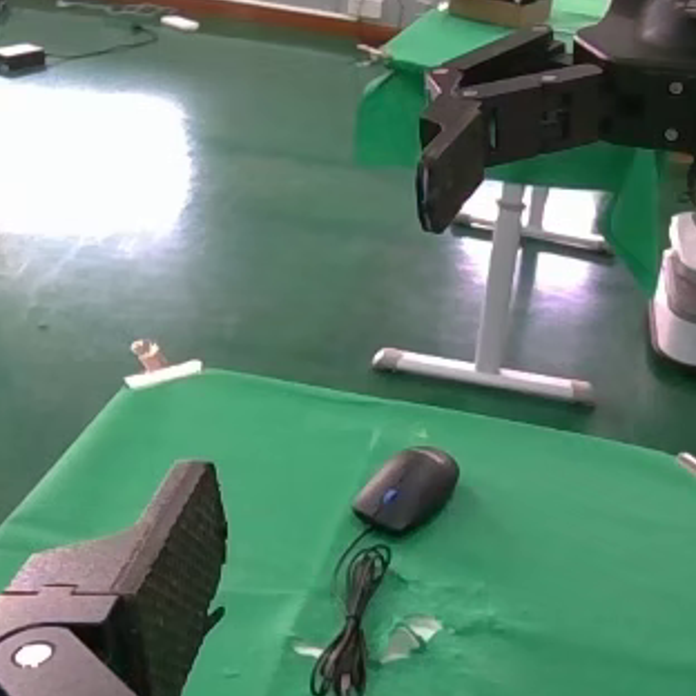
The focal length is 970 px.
The mouse at (x=407, y=491) less wide than 8.3 cm?
A: Yes
B: No
A
Please report the distance between the lens and the mouse at (x=407, y=491).
A: 80.6 cm
B: 53.4 cm
C: 35.4 cm
A
